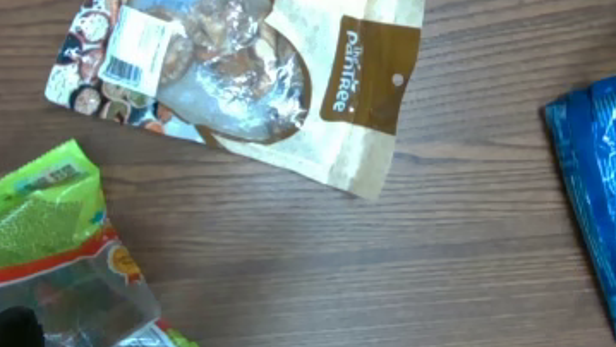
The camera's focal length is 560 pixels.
Is the snack bag near column 247, row 64 on the right-hand or left-hand side of the packet near column 587, row 114 in this picture? left
Considering only width, is the white barcode label near column 132, row 57 narrow enough to pass between fingers opened to 0.05 meters? Return a boolean. true
When the white barcode label near column 132, row 57 is moved to the packet near column 587, row 114, is the motion up or down in the image? down
With the packet near column 587, row 114 as the reference, is the white barcode label near column 132, row 57 to its left or right in the image? left
